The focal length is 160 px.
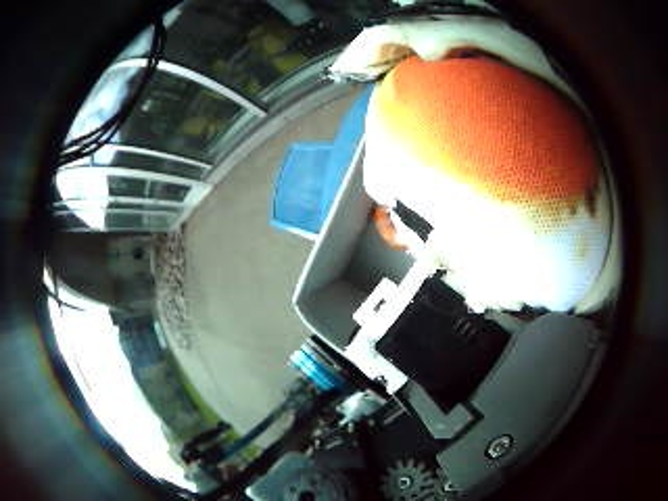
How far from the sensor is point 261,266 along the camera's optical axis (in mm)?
1551

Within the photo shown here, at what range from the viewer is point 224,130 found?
54.24 inches

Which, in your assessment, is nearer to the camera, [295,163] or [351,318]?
[351,318]

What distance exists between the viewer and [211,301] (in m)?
2.226

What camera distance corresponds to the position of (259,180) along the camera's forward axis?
5.069 ft

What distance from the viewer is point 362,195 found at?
197 millimetres

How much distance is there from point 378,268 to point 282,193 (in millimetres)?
707

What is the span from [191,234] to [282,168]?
3289 millimetres

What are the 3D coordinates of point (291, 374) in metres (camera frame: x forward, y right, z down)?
(1.475, -0.483, 1.472)

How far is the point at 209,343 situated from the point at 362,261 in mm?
4168

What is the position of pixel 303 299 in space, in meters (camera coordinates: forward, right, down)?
(0.200, -0.039, 0.069)

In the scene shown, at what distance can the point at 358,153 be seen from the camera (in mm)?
144

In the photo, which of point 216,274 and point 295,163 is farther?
point 216,274

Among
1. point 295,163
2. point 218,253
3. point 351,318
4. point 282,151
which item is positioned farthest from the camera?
point 218,253

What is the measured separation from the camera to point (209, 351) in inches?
105.08

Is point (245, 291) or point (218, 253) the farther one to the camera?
point (218, 253)

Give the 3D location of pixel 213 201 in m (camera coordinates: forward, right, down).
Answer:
(2.067, -1.869, -0.710)

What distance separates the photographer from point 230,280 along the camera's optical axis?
1.864 metres

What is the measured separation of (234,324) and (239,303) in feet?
1.445

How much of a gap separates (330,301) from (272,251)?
1372mm

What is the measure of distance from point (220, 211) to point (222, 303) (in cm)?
137.7

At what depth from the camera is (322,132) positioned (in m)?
1.195

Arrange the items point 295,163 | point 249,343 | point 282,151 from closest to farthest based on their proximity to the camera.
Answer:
point 295,163 → point 282,151 → point 249,343
